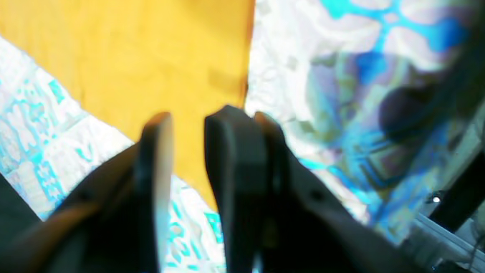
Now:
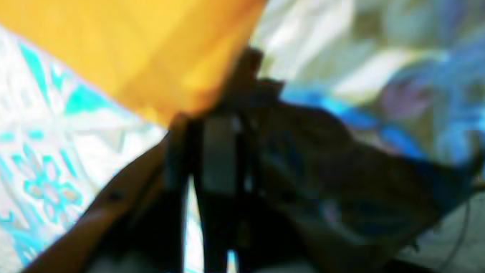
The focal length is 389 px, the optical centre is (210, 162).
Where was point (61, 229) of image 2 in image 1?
[171, 257]
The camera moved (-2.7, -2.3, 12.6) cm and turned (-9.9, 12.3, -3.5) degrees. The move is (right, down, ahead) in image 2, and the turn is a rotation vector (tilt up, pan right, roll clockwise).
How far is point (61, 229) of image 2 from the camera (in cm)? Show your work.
Same point in image 1: (171, 257)
Lens distortion: small
With the camera's turn undone = (171, 257) rotated by (9.9, -12.3, 3.5) degrees = (82, 185)
Parallax in y = 185 − 229 = -44 px
Pixels from centre = 185 − 162 = 23 px
Depth = (focal length × move down − pixels from centre × move ahead) ÷ parallax = (389 × (-2.3) − 23 × 12.6) ÷ (-44) = (-894.7 − 289.8) ÷ (-44) = -1184.5 ÷ (-44) = 26.9 cm
